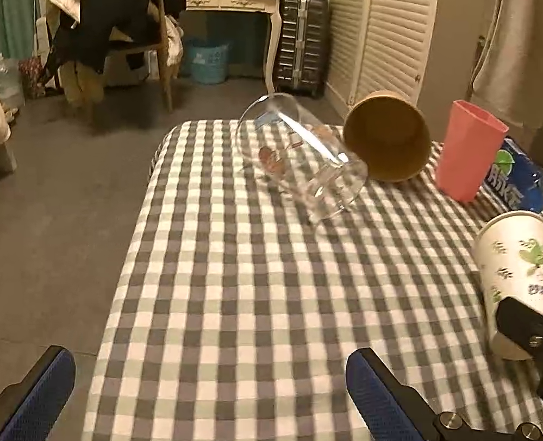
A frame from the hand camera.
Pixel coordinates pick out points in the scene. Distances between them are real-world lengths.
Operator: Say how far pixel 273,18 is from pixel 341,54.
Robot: 1.6 ft
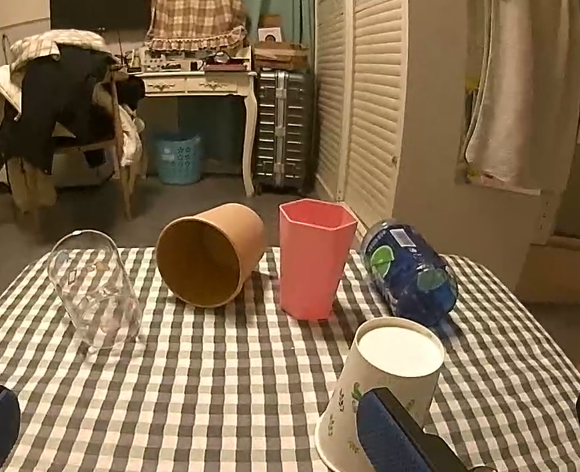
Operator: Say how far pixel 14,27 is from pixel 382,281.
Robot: 9.9 ft
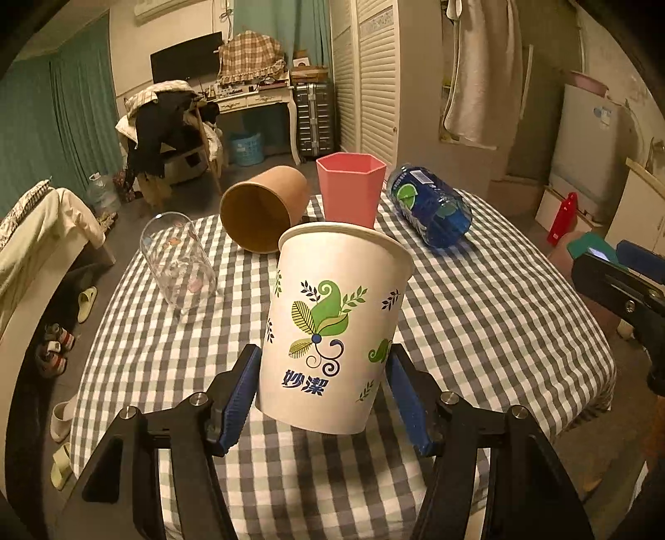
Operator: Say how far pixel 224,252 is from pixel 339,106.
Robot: 7.1 ft
